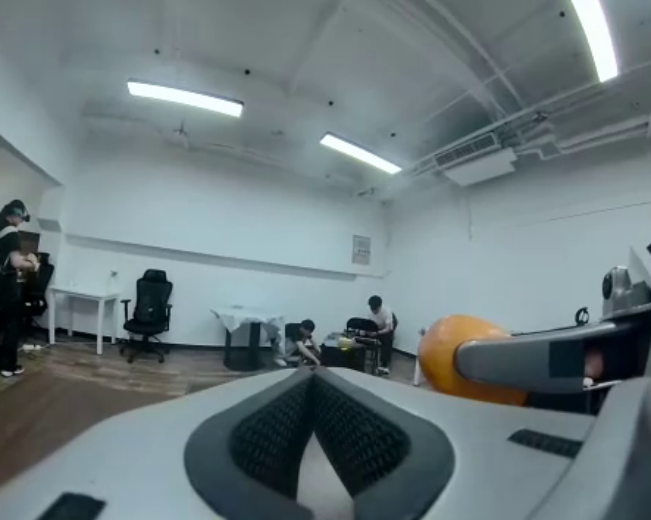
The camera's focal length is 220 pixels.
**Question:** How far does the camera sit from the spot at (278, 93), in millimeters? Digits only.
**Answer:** 2392

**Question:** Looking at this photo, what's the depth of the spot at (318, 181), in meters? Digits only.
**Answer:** 4.138

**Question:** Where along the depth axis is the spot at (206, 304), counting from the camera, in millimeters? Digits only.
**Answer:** 3136

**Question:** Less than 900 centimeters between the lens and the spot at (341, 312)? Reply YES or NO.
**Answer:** YES.

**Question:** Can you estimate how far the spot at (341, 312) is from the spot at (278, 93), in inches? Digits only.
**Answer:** 148.1

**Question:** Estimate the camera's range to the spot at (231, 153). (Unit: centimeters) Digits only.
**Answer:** 329.4

